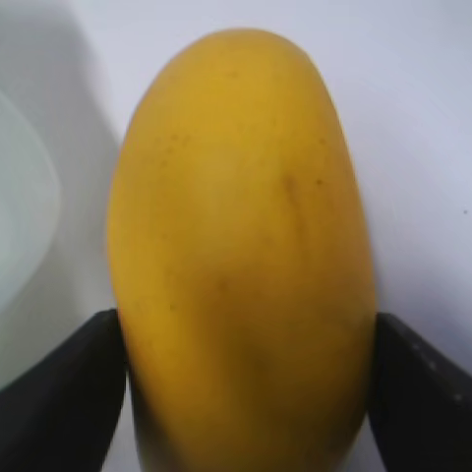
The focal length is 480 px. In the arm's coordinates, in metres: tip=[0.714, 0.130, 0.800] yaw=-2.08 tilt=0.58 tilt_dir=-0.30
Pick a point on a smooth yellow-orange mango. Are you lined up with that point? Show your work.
Smooth yellow-orange mango: pixel (241, 257)
Where the gripper would land: (242, 346)
Offset right in the picture ≈ 0.005 m
Offset up in the picture ≈ 0.018 m
Picture right, in the arm's axes = (cos(yaw), sin(yaw)) = (cos(-2.08), sin(-2.08)) = (-0.487, -0.873)
Picture up, in the arm's axes = (-sin(yaw), cos(yaw)) = (0.873, -0.487)
Move = offset right × picture right + offset up × picture up = 0.005 × (-0.487, -0.873) + 0.018 × (0.873, -0.487) = (0.013, -0.013) m
Target = tip + move = (0.714, 0.130) + (0.013, -0.013) = (0.727, 0.117) m
Length of the move = √(0.013² + (-0.013)²) = 0.018 m
Lined up (within 0.02 m)? 0.018 < 0.02, so yes
